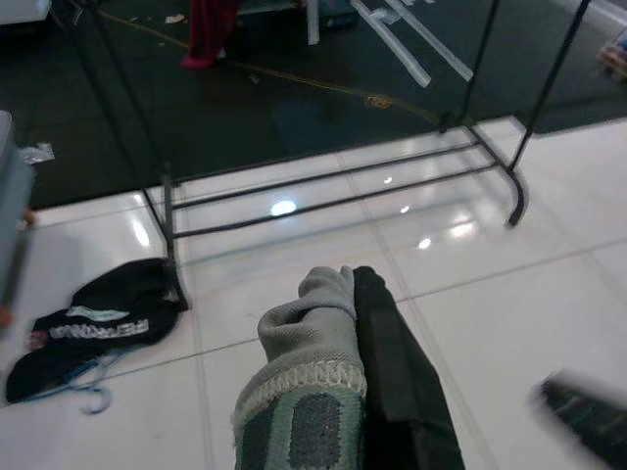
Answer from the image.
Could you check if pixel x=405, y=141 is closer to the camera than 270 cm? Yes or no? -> yes
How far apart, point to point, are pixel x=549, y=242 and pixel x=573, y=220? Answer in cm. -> about 13.3 cm
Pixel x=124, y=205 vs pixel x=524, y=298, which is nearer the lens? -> pixel x=524, y=298
